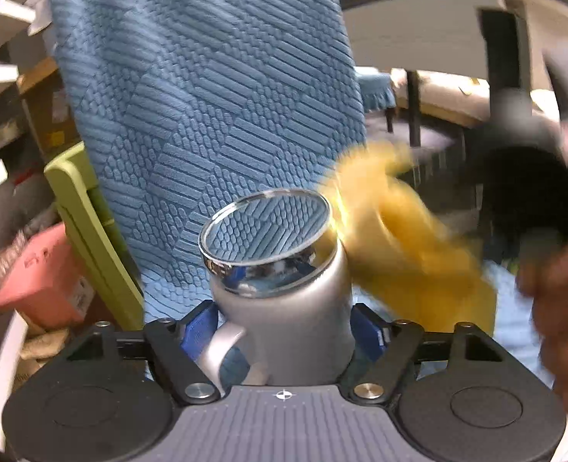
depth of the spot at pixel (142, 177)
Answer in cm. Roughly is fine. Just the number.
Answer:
28
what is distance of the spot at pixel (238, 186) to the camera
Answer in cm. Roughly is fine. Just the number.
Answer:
32
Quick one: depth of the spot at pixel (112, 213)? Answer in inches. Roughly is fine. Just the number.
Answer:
11
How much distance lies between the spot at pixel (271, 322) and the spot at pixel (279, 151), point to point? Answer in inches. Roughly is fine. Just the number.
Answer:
10
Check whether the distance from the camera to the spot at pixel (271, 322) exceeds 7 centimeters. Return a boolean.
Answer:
True
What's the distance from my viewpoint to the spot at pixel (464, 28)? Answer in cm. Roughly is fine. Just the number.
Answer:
28
